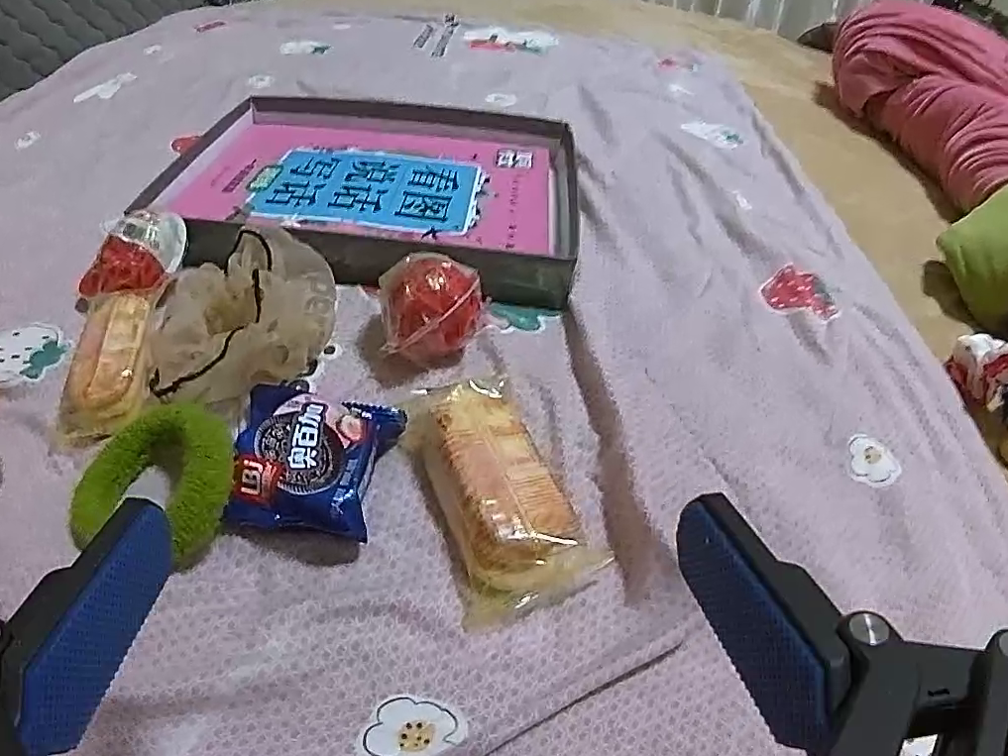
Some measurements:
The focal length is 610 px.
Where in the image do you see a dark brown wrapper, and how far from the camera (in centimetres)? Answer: No dark brown wrapper visible
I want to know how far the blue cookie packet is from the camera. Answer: Roughly 22.9 centimeters
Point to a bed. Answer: column 632, row 673
